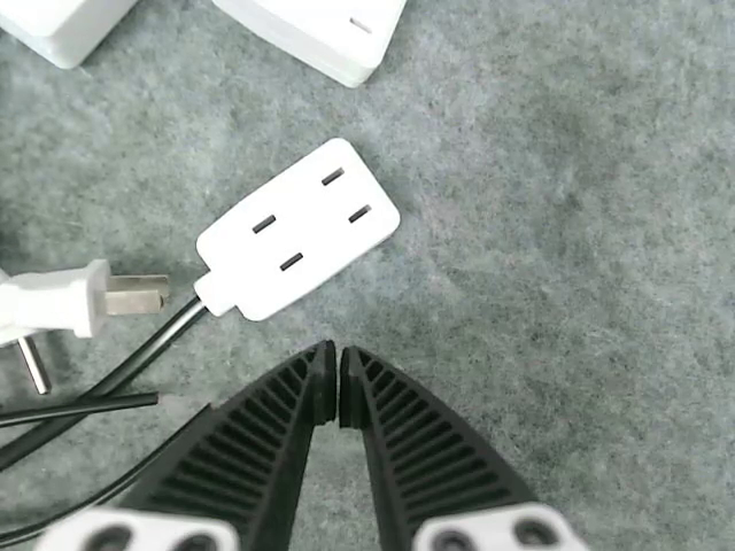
Query: Width across the white socket, please. Measure in mm.
Result: 30
Query: I'm wondering how far the loose white two-prong plug at (x=63, y=303) is from the white socket at (x=296, y=230). Measure in mm.
Result: 60
Query: What's the real length of the white socket, longest dimension in mm?
Result: 57
